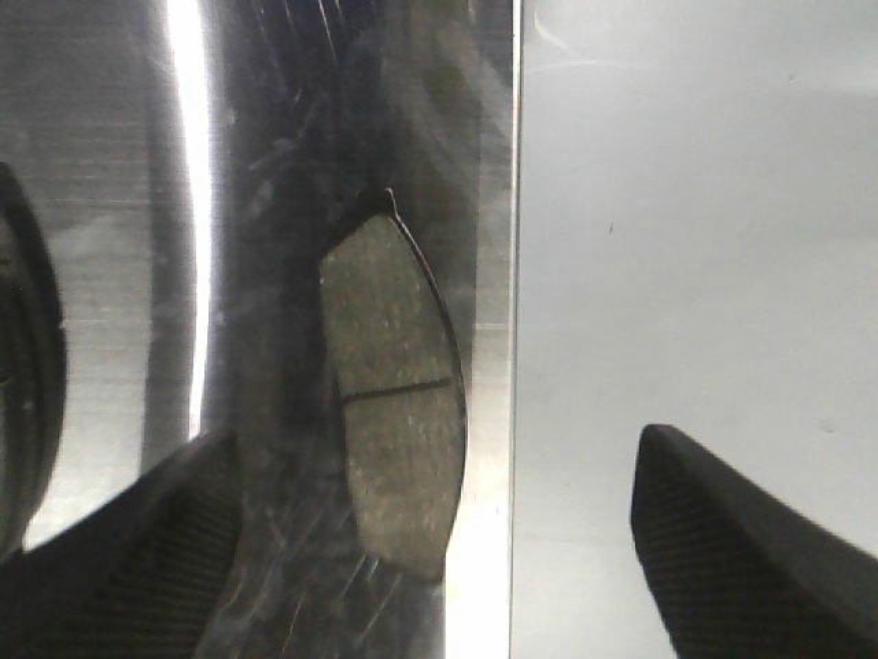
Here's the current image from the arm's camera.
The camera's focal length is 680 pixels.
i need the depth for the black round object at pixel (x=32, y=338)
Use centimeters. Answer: 19.4
